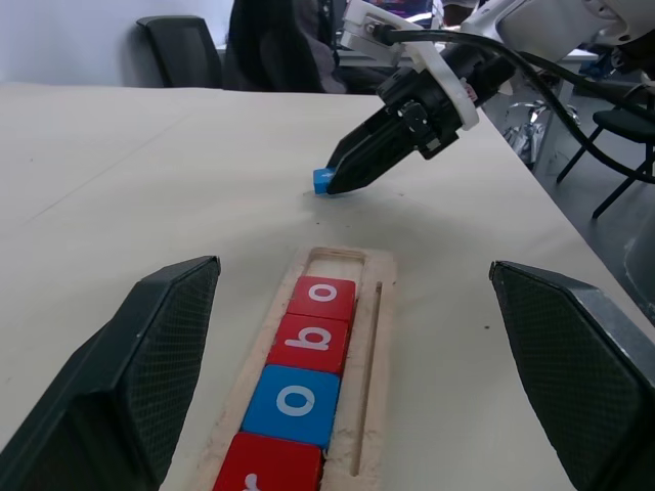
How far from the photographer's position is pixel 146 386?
0.064m

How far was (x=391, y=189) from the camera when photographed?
344mm

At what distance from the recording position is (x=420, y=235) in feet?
0.930

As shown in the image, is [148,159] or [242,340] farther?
[148,159]

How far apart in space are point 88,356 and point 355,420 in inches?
4.48

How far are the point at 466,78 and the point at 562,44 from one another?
6.0cm

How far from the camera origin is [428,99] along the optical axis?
257 mm

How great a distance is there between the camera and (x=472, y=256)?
262 millimetres

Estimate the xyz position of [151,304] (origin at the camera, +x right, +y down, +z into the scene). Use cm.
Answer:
(-3.0, 1.0, 6.9)

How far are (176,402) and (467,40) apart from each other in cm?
24.3

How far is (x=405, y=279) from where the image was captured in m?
0.239

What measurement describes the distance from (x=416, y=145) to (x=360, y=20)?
85 mm

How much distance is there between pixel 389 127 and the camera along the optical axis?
0.904 feet

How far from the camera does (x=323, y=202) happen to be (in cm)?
32.5

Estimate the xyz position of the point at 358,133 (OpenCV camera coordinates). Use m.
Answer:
(0.023, -0.085, 0.300)

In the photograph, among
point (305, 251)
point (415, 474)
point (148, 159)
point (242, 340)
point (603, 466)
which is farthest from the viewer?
point (148, 159)

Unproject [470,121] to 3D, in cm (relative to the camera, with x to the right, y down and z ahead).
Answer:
(8.9, -7.9, 25.2)

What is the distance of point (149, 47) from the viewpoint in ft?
3.222

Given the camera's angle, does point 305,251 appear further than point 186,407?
Yes

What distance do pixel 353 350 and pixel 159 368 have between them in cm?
12.2

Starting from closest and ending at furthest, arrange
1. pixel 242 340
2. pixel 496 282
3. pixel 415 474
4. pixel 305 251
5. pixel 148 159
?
pixel 496 282
pixel 415 474
pixel 242 340
pixel 305 251
pixel 148 159

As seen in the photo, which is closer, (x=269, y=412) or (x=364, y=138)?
(x=269, y=412)
